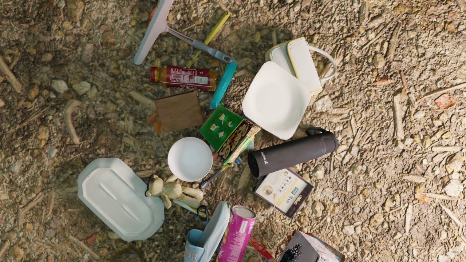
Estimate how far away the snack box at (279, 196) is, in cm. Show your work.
Opposite edges: (263, 176), (302, 204)
Physical span parallel to the image plane ≈ 13.2 cm
Span in the image = √((302 - 263)² + (204 - 176)²) = 48 px
Focal length ≈ 330 px
Distance from the camera = focal length · physical span / span in the image = 330 · 13.2 / 48 = 90.8 cm
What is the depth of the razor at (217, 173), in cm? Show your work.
Opposite edges: (198, 187), (240, 157)
Physical span parallel to the image plane ≈ 14.4 cm
Span in the image = √((240 - 198)² + (187 - 157)²) = 52 px
Distance from the camera = focal length · physical span / span in the image = 330 · 14.4 / 52 = 91.4 cm
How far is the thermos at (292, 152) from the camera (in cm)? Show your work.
Opposite edges: (249, 168), (334, 135)
Physical span parallel to the image plane ≈ 24.5 cm
Span in the image = √((334 - 249)² + (168 - 135)²) = 91 px
Distance from the camera = focal length · physical span / span in the image = 330 · 24.5 / 91 = 88.8 cm
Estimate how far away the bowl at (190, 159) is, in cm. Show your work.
Opposite edges: (167, 159), (213, 159)
Physical span parallel to the image plane ≈ 12.4 cm
Span in the image = 213 - 167 = 46 px
Distance from the camera = focal length · physical span / span in the image = 330 · 12.4 / 46 = 89.0 cm
